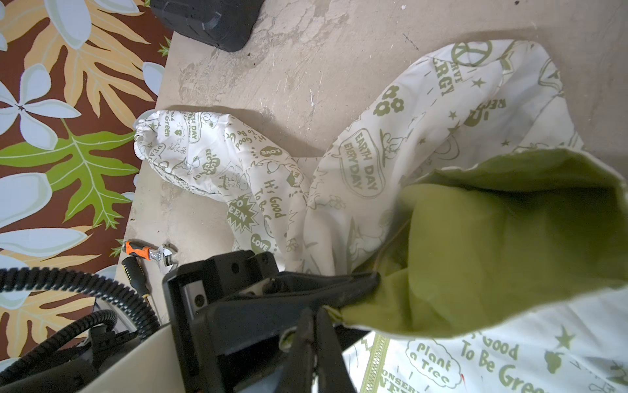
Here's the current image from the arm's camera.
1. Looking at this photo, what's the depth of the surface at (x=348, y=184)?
approximately 19.7 cm
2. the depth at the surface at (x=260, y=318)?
approximately 10.2 cm
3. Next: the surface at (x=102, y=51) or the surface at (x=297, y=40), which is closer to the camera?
the surface at (x=297, y=40)
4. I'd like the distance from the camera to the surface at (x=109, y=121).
approximately 50.7 cm
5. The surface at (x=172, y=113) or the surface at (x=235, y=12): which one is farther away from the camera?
the surface at (x=172, y=113)
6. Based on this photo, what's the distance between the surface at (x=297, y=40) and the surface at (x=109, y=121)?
approximately 47.7 cm
